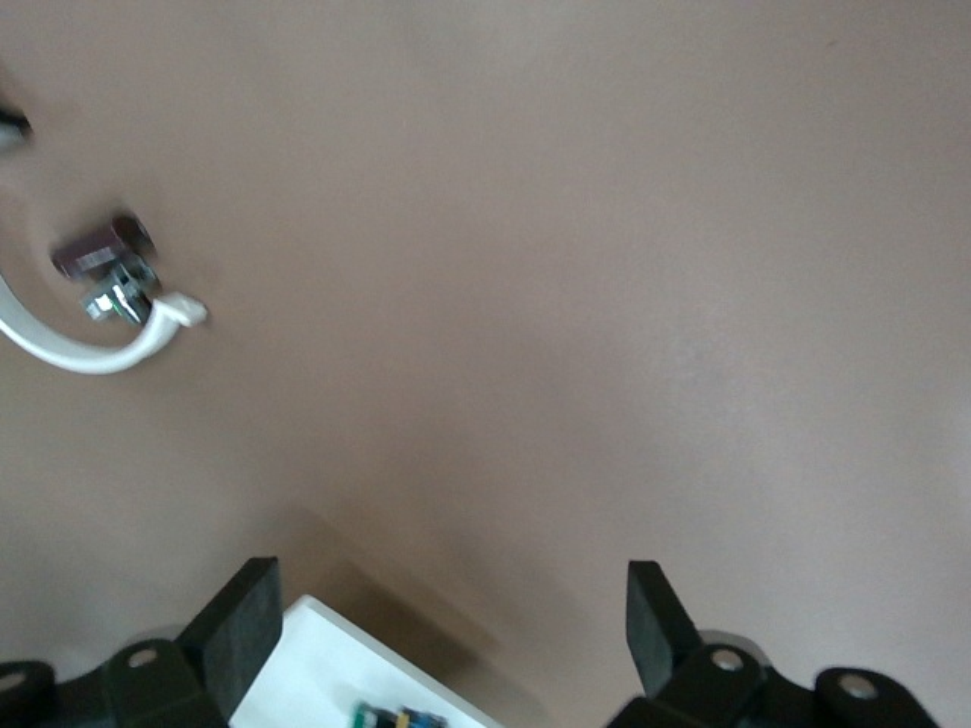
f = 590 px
[request] lateral delta fingertips to the white C-shaped clip
(Unit: centimetres) A rough figure will do. Say it as you would aloud.
[reply] Left: twenty-two centimetres.
[request] What is the depth gap between the gripper fingertips and the white C-shaped clip, along the approach direction only? (Unit: centimetres) A rough figure will do. Say it as you would aloud.
[reply] Twenty-seven centimetres.
[request] In the gripper's camera frame: up or down to point at the white C-shaped clip?
[reply] Up.
